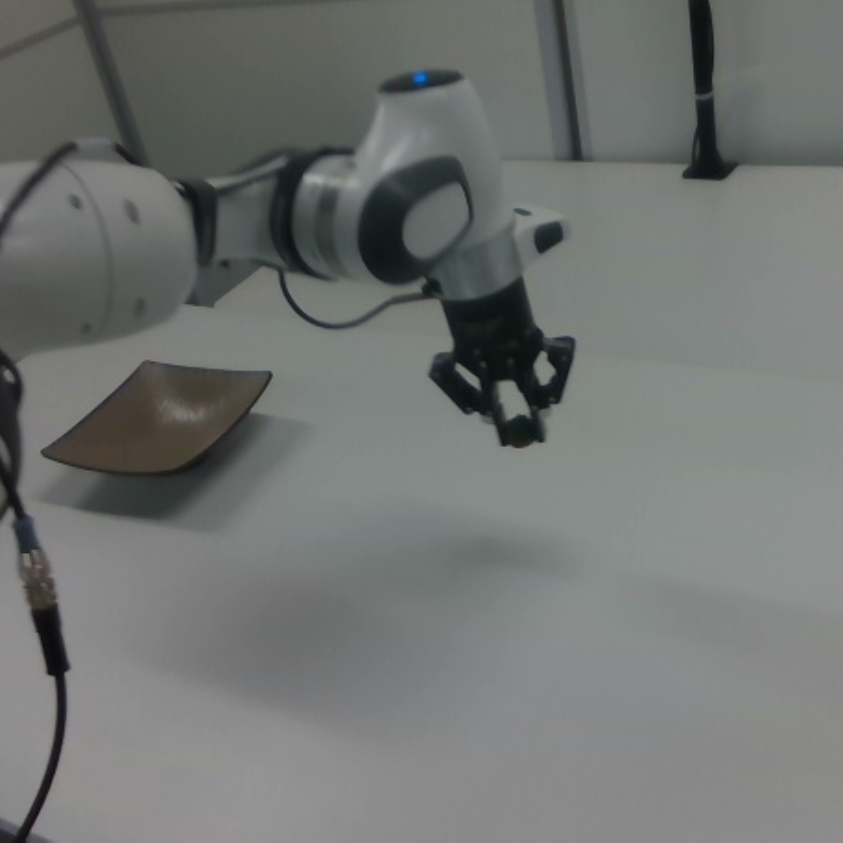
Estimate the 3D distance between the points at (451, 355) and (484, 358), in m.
0.037
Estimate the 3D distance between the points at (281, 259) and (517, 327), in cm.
21.0
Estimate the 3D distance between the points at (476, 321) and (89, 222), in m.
0.388
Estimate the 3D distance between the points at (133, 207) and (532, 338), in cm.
42.1
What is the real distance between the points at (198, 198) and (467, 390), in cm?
33.4
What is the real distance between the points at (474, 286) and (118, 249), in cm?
35.1
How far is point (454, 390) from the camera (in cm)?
102.1
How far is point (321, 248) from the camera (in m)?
0.831
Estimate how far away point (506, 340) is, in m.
0.955
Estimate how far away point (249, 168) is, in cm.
87.4
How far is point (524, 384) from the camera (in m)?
0.999
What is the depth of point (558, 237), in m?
0.955
